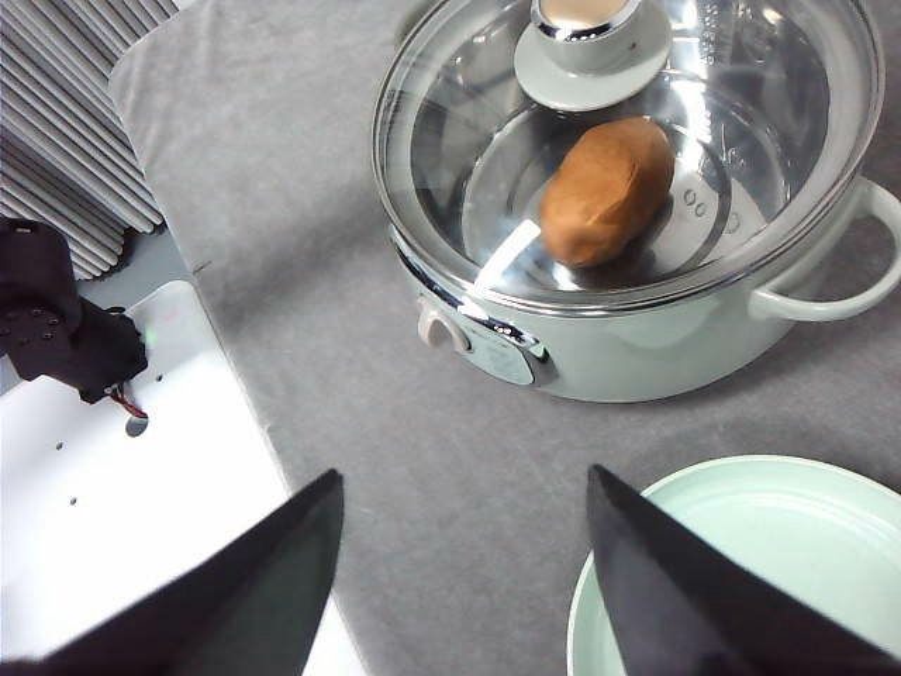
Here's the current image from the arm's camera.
The real-world length of the potato comes to approximately 8.9 cm.
The potato is roughly 6.0 cm across.
